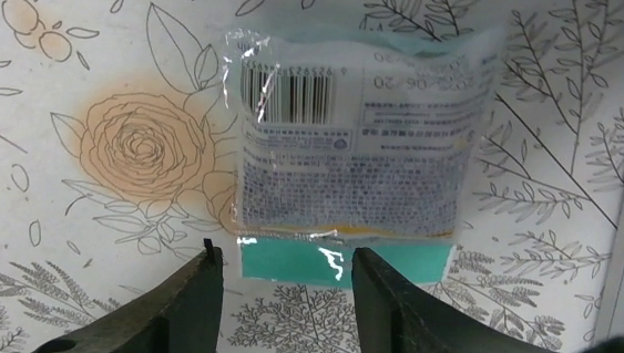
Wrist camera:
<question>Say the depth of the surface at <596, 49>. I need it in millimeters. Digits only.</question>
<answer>137</answer>
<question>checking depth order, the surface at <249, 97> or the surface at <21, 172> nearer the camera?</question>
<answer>surface at <249, 97></answer>
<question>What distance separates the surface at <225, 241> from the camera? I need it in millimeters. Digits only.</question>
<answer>172</answer>
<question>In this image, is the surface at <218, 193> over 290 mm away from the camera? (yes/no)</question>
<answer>No</answer>
